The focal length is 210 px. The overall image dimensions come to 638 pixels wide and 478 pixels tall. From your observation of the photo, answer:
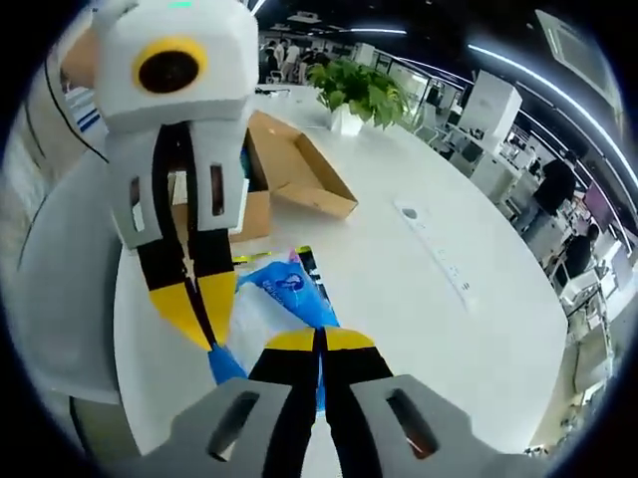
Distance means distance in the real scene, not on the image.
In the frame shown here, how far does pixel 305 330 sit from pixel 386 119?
2.259ft

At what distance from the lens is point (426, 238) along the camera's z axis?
0.410 m

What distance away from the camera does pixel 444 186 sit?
2.051 ft

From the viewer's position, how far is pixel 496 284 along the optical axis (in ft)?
1.182

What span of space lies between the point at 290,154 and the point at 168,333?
0.432m

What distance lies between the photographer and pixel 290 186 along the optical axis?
10.57 inches

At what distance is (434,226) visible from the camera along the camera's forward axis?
1.465 feet

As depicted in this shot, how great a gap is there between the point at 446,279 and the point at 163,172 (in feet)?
1.407

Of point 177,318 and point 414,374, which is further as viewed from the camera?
point 414,374

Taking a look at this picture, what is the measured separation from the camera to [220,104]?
0.074 m

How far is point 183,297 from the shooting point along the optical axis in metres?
0.084

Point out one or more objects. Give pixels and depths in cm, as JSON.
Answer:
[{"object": "shoe box", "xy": [290, 174], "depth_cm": 37.7}, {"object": "potted plant", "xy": [357, 95], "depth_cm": 56.8}, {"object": "counter", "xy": [478, 330], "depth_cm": 27.4}]

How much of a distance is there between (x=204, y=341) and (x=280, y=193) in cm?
21.5

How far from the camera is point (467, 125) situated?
363.3 centimetres

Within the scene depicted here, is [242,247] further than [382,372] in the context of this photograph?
Yes

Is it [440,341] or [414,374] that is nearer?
[414,374]

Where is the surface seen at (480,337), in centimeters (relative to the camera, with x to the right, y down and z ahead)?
(29.3, 18.6, 26.4)

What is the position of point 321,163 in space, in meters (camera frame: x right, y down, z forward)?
(0.003, -0.157, 0.444)
